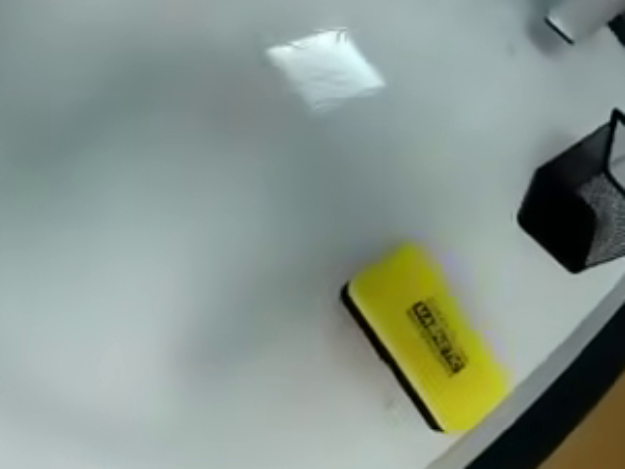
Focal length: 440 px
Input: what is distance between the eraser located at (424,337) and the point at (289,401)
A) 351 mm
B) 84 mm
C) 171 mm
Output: B
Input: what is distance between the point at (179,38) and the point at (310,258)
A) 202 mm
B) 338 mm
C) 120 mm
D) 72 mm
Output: A
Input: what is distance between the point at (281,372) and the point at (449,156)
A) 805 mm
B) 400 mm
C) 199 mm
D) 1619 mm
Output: C
